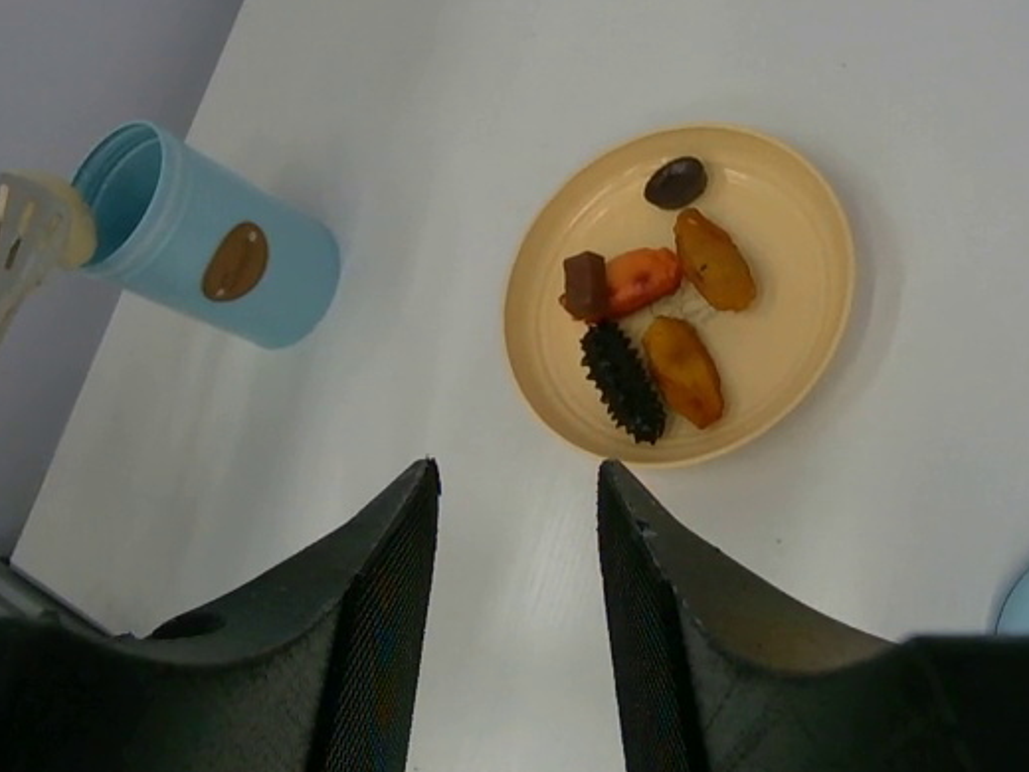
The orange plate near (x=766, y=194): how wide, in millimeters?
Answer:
195 mm.
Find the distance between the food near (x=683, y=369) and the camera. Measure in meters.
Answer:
0.405 m.
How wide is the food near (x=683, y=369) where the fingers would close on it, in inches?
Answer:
1.2 in.
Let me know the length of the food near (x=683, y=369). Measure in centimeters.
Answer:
6.5 cm.
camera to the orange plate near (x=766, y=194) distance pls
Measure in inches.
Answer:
16.8 in.
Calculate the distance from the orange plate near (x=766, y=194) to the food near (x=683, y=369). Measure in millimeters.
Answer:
111 mm.
